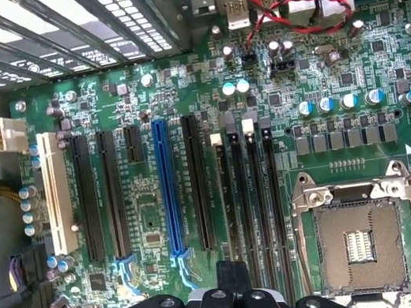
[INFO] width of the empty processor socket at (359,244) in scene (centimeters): 4.9
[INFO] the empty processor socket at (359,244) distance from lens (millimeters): 197
